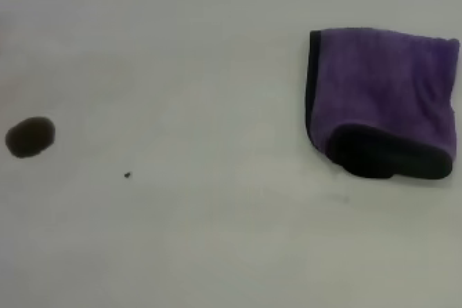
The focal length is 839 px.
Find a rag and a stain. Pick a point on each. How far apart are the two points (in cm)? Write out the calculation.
Rag: at (385, 101), depth ≈ 58.6 cm
Stain: at (31, 137), depth ≈ 59.7 cm
Gap across the image ≈ 25.0 cm
Depth gap = 59.7 - 58.6 = 1.1 cm
Total distance = √(gap across the image² + depth gap²) = √(25.0² + 1.1²) = 25.0 cm
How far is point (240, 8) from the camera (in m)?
0.656
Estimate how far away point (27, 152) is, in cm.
59.0
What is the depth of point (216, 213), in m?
0.558
